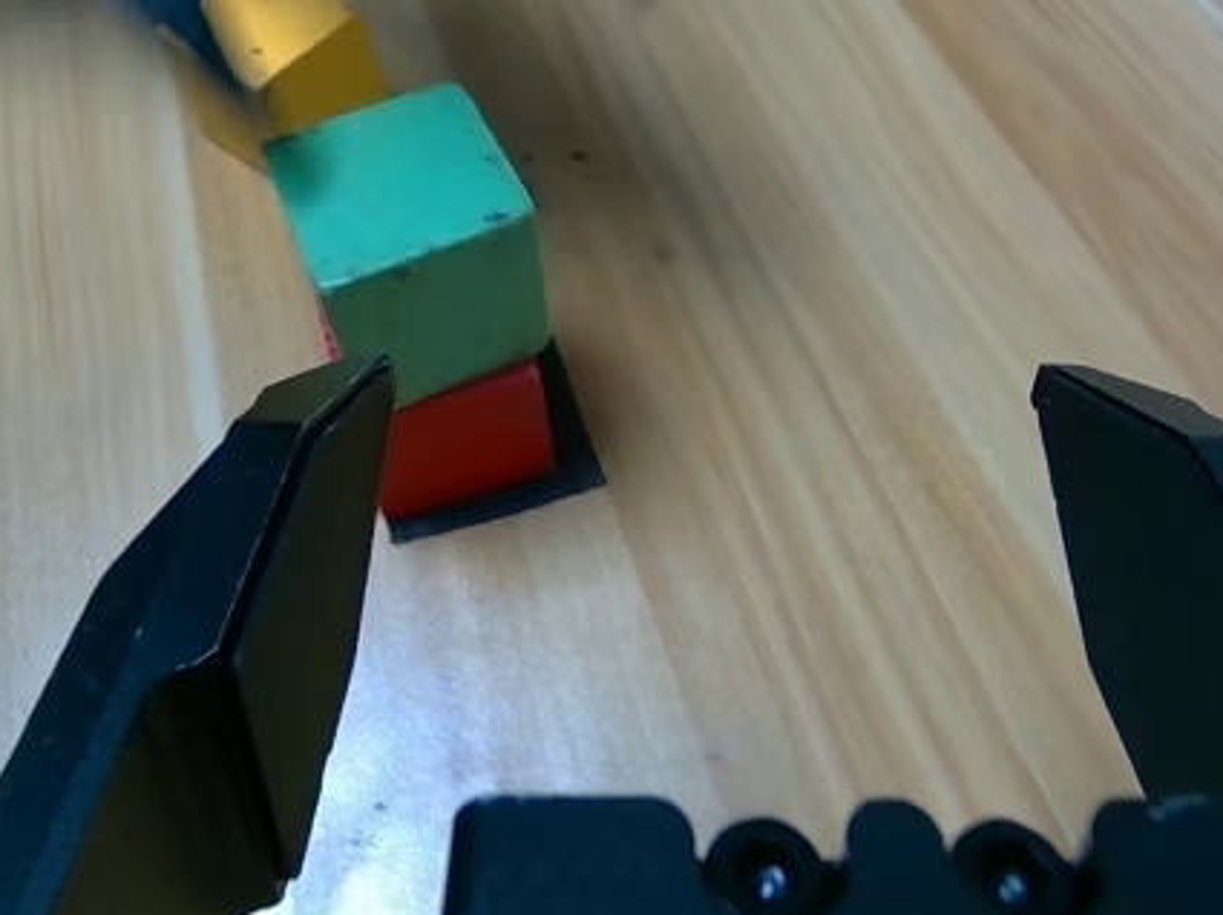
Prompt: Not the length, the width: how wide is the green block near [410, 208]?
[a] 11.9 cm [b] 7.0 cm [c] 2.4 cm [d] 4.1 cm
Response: d

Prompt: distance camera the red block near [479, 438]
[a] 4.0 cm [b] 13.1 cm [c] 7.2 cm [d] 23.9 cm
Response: d

